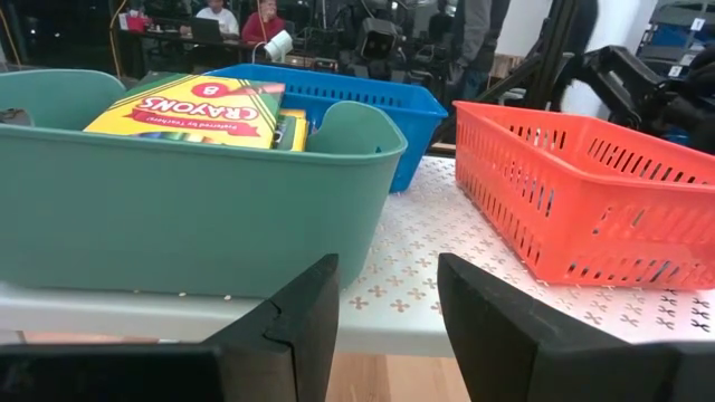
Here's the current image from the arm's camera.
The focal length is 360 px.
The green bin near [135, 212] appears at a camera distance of 0.126 metres.
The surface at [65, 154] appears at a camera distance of 0.114 metres.
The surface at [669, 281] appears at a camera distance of 0.180 metres.
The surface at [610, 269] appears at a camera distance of 0.174 metres.
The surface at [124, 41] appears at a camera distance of 4.477 metres.
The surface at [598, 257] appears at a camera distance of 0.170 metres.
